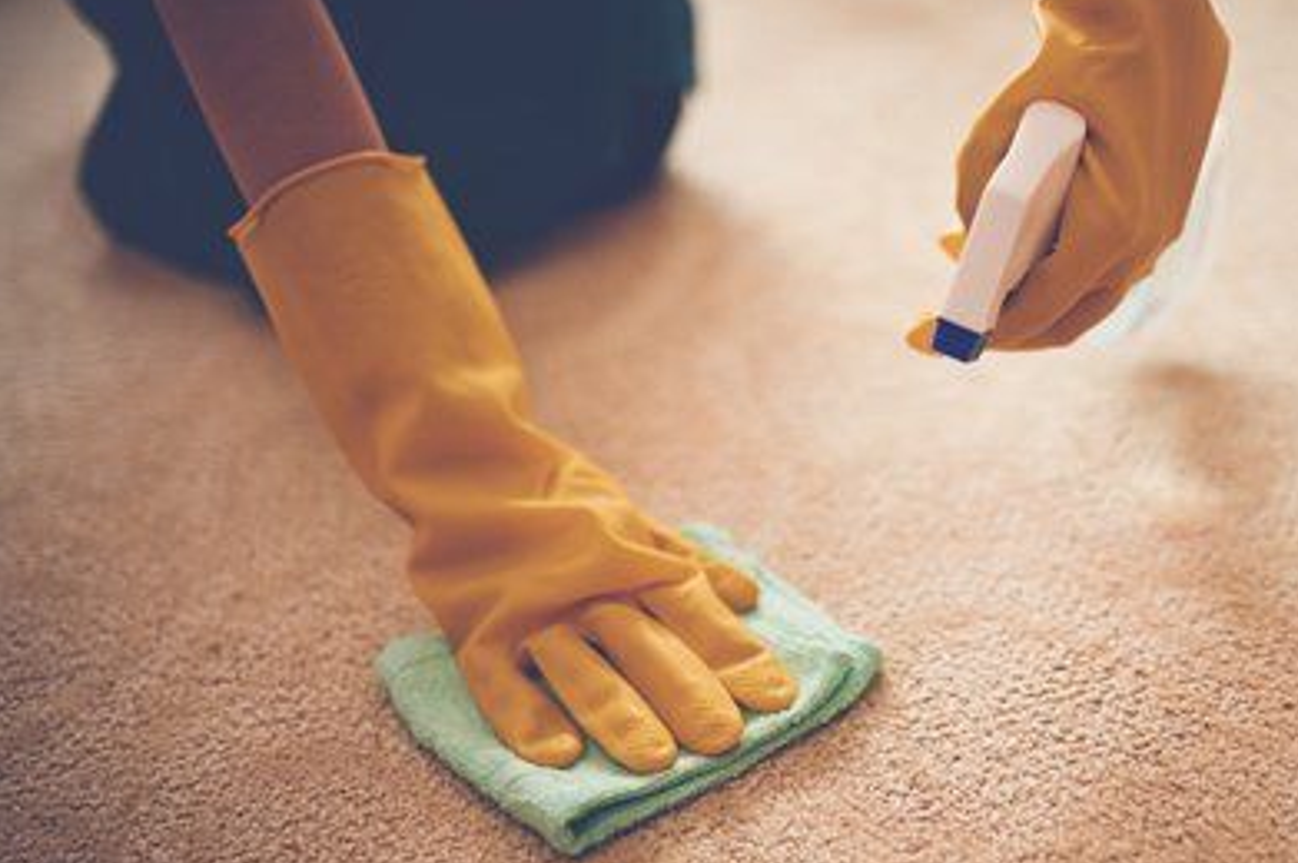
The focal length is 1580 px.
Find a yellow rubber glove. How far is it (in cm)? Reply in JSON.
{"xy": [499, 486], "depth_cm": 62.2}
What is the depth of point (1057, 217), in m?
0.58
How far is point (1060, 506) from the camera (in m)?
0.69
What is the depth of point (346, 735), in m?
0.61
